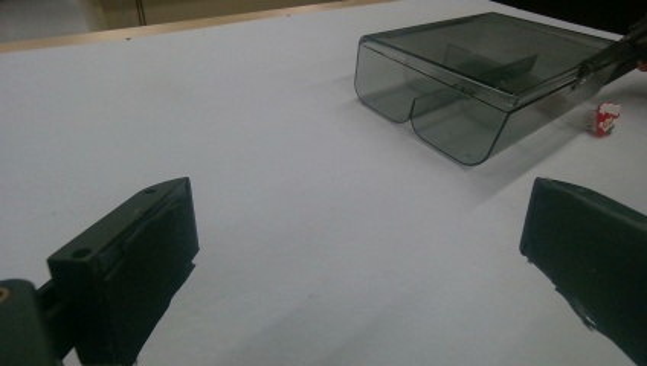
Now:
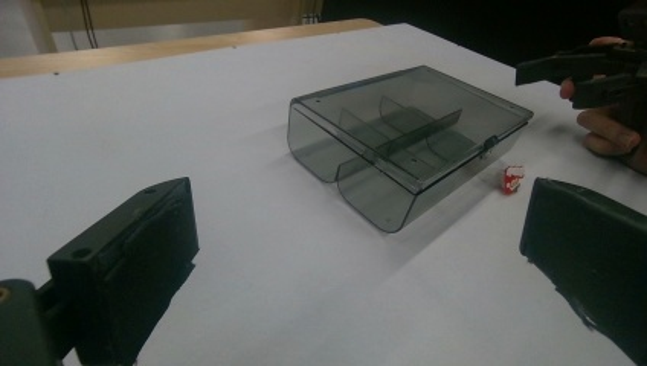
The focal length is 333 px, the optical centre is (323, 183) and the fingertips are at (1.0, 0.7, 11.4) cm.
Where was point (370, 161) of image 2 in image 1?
[453, 85]
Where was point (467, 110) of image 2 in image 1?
[544, 54]
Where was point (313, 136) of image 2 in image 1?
[382, 81]
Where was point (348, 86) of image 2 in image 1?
[416, 28]
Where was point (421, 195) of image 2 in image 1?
[514, 116]
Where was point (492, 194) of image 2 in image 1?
[580, 136]
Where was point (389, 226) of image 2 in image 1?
[472, 159]
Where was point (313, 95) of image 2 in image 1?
[383, 34]
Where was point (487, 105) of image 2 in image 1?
[567, 44]
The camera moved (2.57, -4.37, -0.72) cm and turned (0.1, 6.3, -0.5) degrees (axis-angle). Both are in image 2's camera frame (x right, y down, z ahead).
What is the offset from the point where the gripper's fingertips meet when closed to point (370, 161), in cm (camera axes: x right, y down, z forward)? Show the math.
Same point in image 1: (453, 85)
Lens distortion: small
With the camera's turn undone = (453, 85) rotated by (-0.1, -6.3, 0.5) degrees = (413, 90)
Shift in y = 90 - 161 = -71 px
Pixels from centre = 90 - 183 = -93 px
Depth = (focal length · move down - pixels from centre · move ahead) / shift = (333 · (-4.37) - (-93) · (-0.72)) / (-71) = (-1455.21 - 66.96) / (-71) = -1522.17 / (-71) = 21.4 cm
Right of the camera = (x - centre x) · depth / focal length = (370 - 323) · 21.4 / 333 = 3.0 cm
Down from the camera = (y - centre y) · depth / focal length = (161 - 183) · 21.4 / 333 = -1.4 cm
Offset = (right, down, depth) - fingertips = (3.0, -1.4, 21.4) - (1.0, 0.7, 11.4) = (2.0, -2.1, 10.0) cm
Between the fingers? no
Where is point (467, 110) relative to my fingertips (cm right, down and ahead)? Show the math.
Same point in image 1: (544, 54)
Lens distortion: small
With the camera's turn undone = (544, 54) rotated by (-0.1, -6.3, 0.5) degrees = (496, 64)
Shift in y = 64 - 110 = -46 px
Pixels from centre = 64 - 183 = -119 px
Depth = (focal length · move down - pixels from centre · move ahead) / shift = (333 · (-4.37) - (-119) · (-0.72)) / (-46) = (-1455.21 - 85.68) / (-46) = -1540.89 / (-46) = 33.5 cm
Right of the camera = (x - centre x) · depth / focal length = (467 - 323) · 33.5 / 333 = 14.5 cm
Down from the camera = (y - centre y) · depth / focal length = (110 - 183) · 33.5 / 333 = -7.3 cm
Offset = (right, down, depth) - fingertips = (14.5, -7.3, 33.5) - (1.0, 0.7, 11.4) = (13.5, -8.0, 22.1) cm
Between the fingers? no
